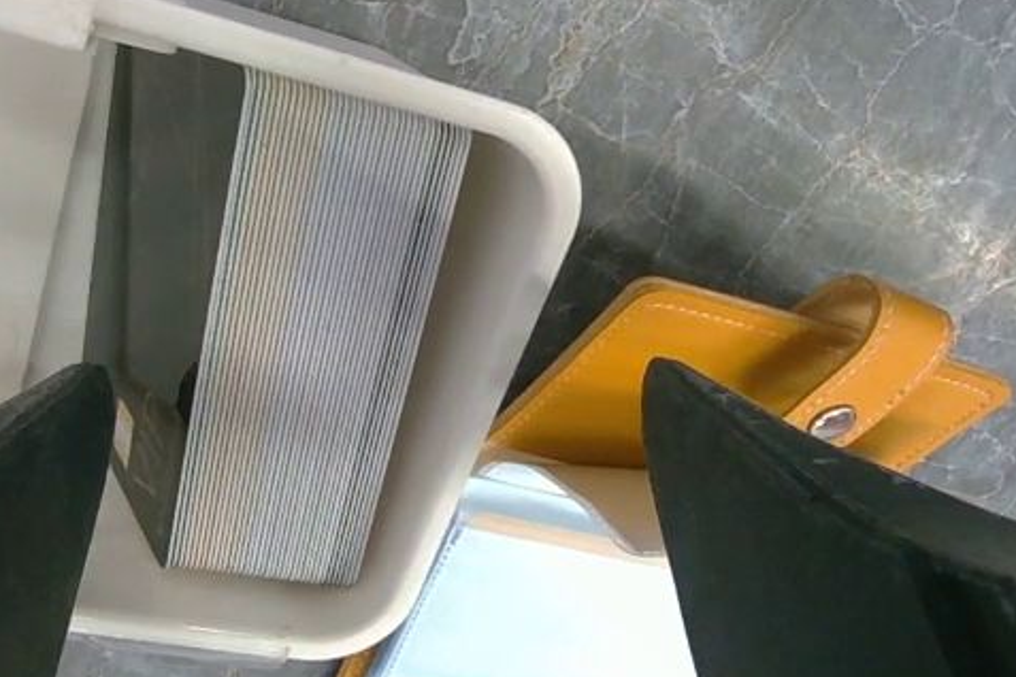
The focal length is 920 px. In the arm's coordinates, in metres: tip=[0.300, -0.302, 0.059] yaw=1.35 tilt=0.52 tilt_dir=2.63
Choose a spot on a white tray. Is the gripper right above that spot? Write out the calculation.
White tray: pixel (522, 239)
Spot straight below the gripper: (373, 377)
Gap right in the image ≈ 0.021 m
Gap up in the image ≈ 0.026 m
Image right, in the arm's axes = (cos(yaw), sin(yaw)) = (cos(1.35), sin(1.35)) = (0.219, 0.976)
Image up, in the arm's axes = (-sin(yaw), cos(yaw)) = (-0.976, 0.219)
Move = gap right · image right + gap up · image up = 0.021 · (0.219, 0.976) + 0.026 · (-0.976, 0.219) = (-0.021, 0.026) m
New position = tip + move = (0.300, -0.302) + (-0.021, 0.026) = (0.279, -0.276) m
Distance to move = √((-0.021)² + 0.026²) = 0.033 m
Lined up (within 0.02 m)? 0.033 ≥ 0.02, so no
